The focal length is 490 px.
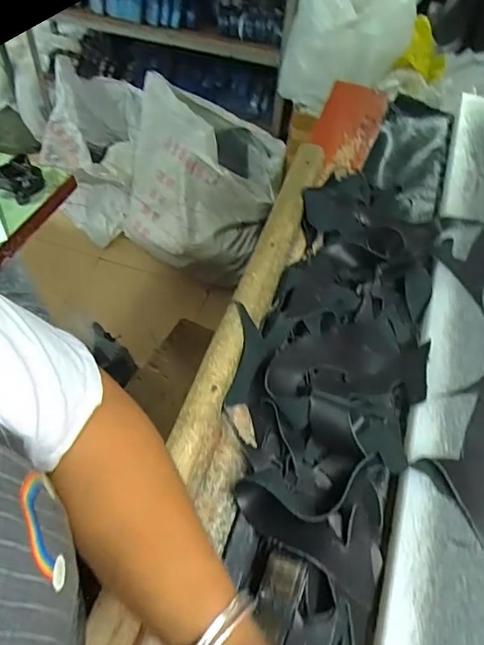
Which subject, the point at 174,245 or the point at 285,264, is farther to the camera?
the point at 174,245

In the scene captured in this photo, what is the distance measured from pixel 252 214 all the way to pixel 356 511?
4.710ft

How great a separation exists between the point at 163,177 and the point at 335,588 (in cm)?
148.8

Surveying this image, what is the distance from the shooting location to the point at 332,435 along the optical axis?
516 millimetres

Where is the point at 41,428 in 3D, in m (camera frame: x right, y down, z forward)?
(-0.122, 0.065, 0.300)

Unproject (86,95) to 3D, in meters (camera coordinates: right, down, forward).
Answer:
(-0.515, -0.751, 1.627)

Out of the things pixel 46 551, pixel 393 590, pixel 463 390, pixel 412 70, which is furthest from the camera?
pixel 412 70

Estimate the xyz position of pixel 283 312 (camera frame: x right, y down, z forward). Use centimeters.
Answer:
(4.9, -1.3, 59.0)

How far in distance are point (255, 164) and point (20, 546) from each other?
5.332ft

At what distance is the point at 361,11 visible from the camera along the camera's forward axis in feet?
4.225

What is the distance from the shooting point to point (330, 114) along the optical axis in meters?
1.149

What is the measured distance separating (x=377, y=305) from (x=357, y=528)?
0.976ft

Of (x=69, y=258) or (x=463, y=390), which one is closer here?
(x=463, y=390)

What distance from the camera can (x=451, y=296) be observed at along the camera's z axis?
0.643 meters

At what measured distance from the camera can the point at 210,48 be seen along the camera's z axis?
132.8 cm

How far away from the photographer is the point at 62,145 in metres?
1.585

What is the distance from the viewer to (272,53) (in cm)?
140.9

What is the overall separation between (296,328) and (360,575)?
0.861 ft

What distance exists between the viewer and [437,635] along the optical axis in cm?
40.5

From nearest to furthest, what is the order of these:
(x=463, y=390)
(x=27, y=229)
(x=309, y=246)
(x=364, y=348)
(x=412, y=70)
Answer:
1. (x=463, y=390)
2. (x=364, y=348)
3. (x=309, y=246)
4. (x=27, y=229)
5. (x=412, y=70)

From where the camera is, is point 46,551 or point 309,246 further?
point 309,246

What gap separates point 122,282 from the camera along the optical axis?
1896 millimetres

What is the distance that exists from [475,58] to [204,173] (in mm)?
844
